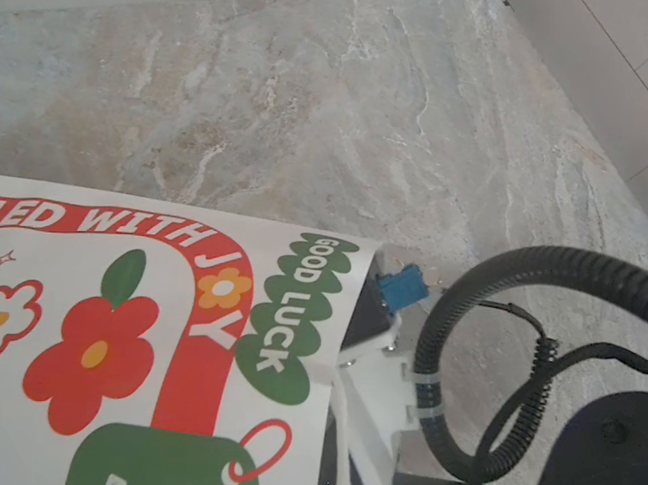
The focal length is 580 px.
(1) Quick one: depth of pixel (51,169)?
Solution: Pixel (51,169) sits about 16.8in away.
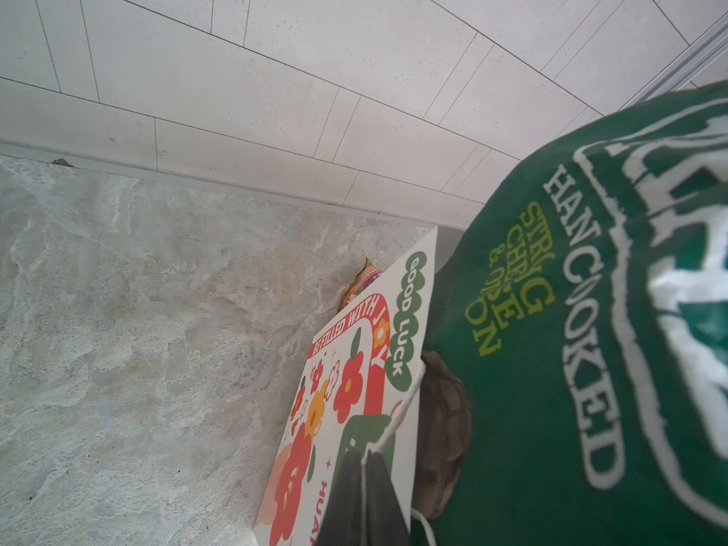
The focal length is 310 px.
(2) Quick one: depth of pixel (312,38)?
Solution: Pixel (312,38) sits about 15.8in away.
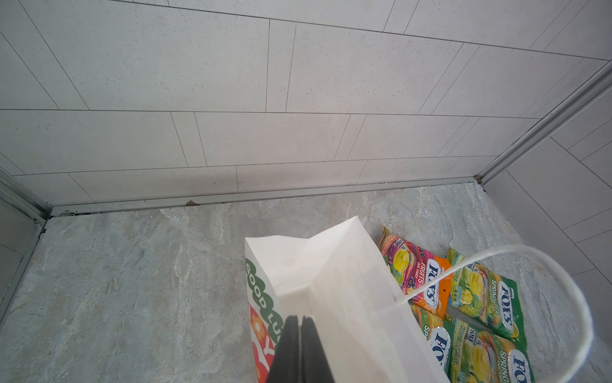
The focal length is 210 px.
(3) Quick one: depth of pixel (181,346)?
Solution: Pixel (181,346) sits about 13.4in away.
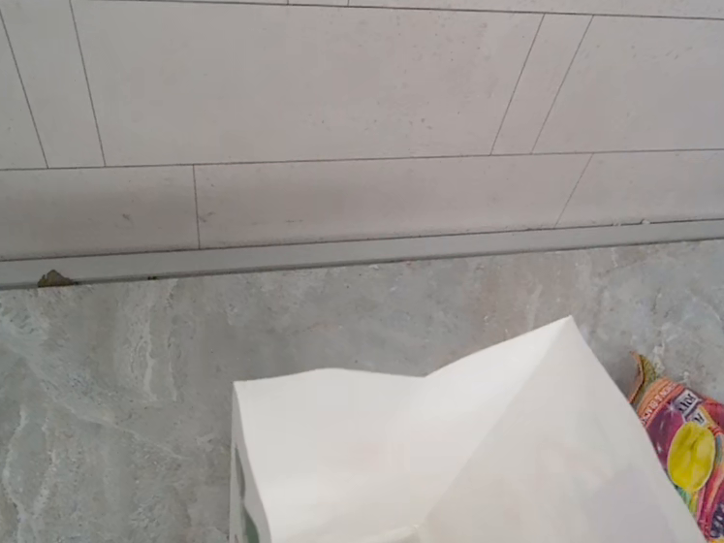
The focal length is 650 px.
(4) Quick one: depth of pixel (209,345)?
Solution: Pixel (209,345) sits about 18.6in away.
